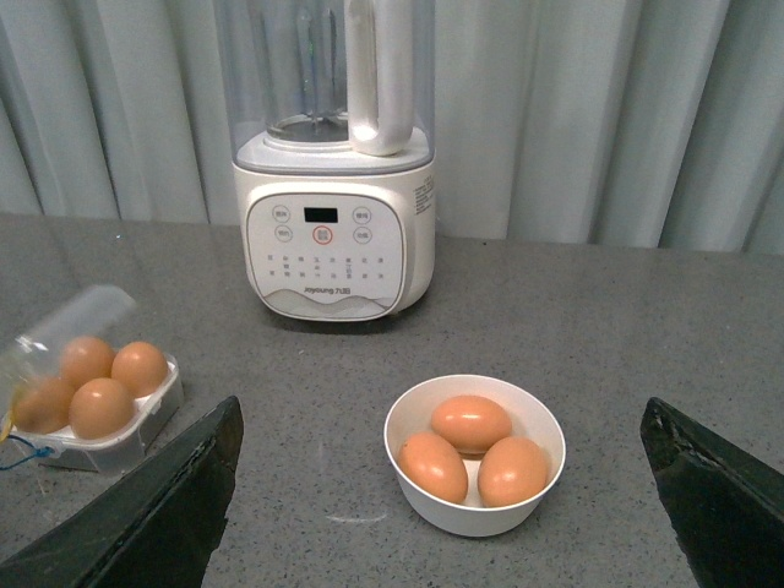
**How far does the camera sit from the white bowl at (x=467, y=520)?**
I'd say 291 millimetres.

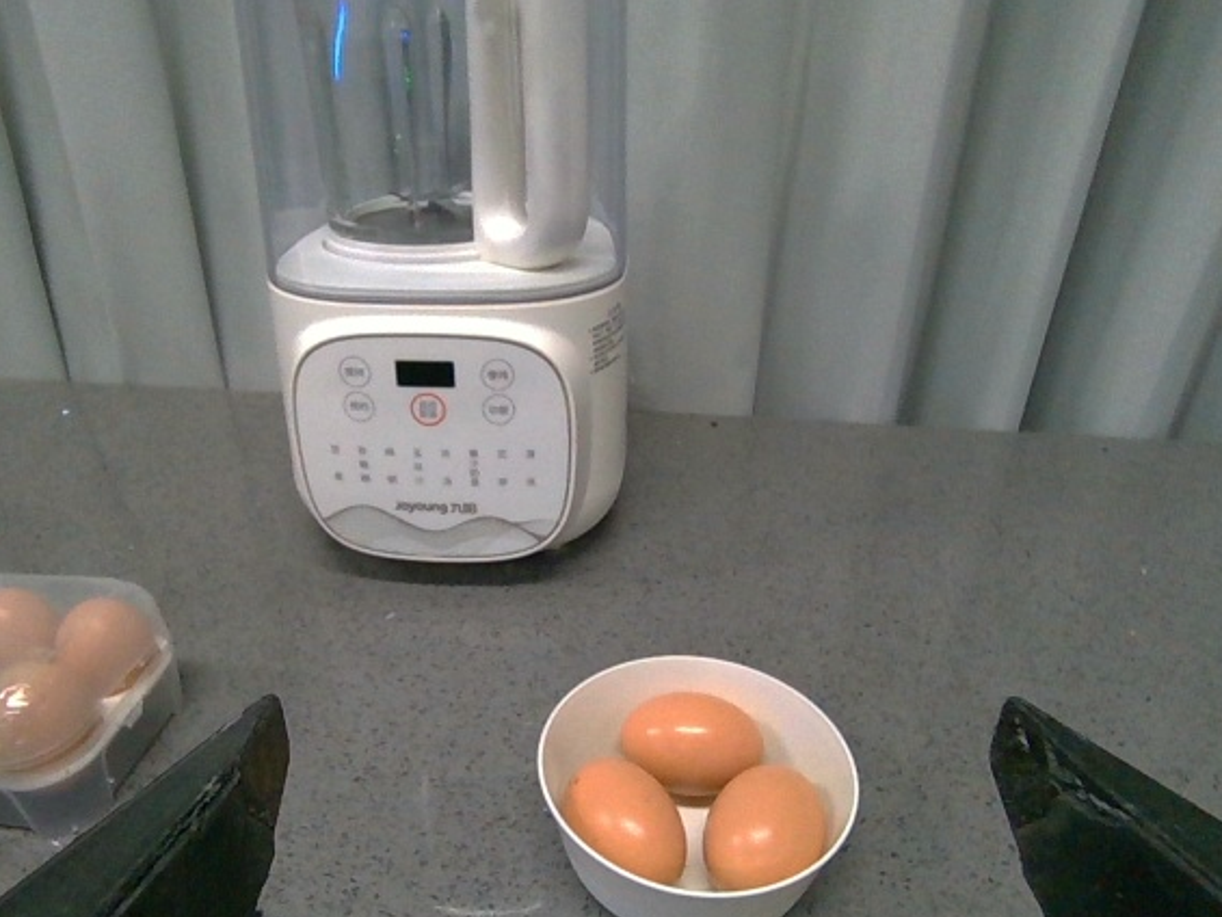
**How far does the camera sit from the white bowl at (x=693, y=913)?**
I'd say 290 millimetres.

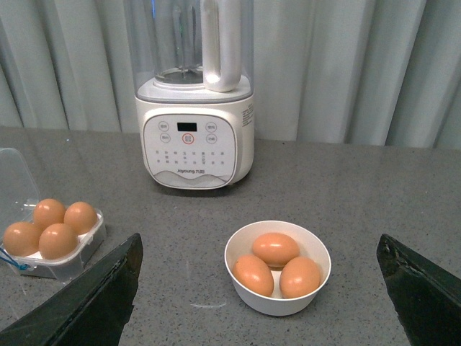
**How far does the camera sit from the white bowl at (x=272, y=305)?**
I'd say 292 millimetres.

